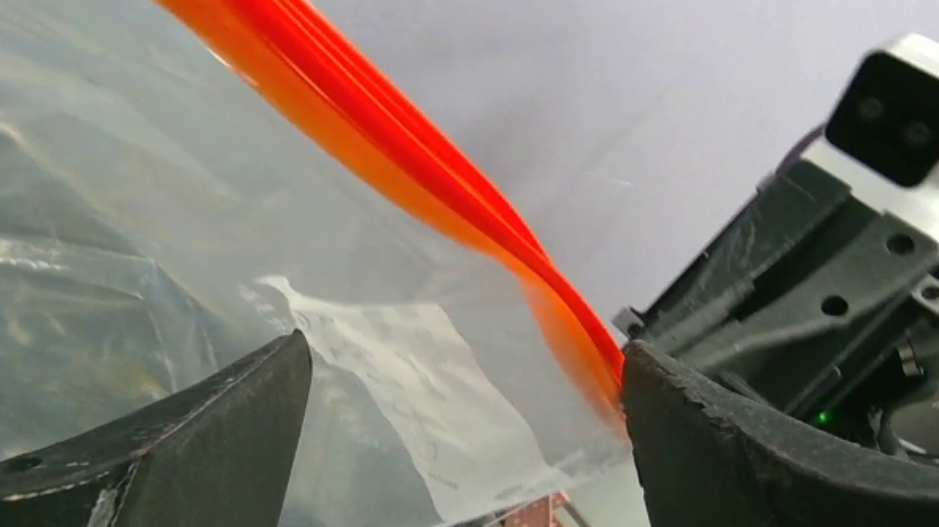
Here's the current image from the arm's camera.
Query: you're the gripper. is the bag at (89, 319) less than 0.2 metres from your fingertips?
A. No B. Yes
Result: A
